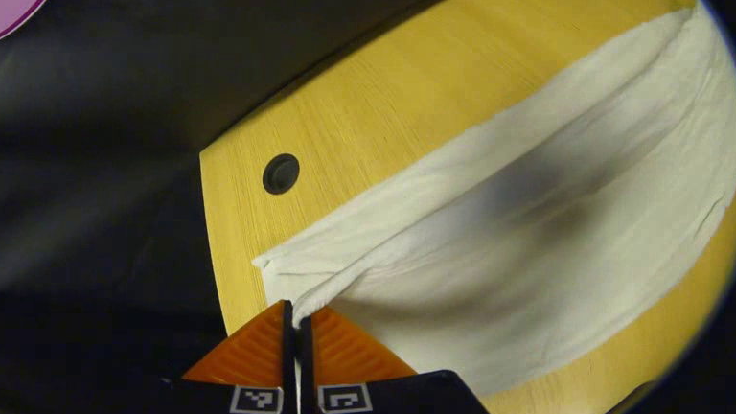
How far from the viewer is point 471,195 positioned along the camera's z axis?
0.482 feet

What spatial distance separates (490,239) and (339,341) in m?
0.090

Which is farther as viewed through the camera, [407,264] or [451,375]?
[407,264]

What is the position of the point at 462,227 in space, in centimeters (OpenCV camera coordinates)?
(4.7, 1.2, 14.8)

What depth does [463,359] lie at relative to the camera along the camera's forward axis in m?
0.140

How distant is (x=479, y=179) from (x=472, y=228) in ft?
0.089

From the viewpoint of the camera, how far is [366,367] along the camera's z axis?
88 millimetres

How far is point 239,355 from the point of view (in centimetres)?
8.7

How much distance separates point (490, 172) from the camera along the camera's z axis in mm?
146

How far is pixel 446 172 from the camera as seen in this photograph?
0.157 m

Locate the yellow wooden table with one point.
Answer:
(411, 81)

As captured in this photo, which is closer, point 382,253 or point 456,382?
point 456,382

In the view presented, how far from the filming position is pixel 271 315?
118 millimetres

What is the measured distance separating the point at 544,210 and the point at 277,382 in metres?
0.144

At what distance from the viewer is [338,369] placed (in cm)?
8.6

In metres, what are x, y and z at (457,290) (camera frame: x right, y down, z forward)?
(0.048, 0.049, 0.149)

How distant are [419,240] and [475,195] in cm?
3.7
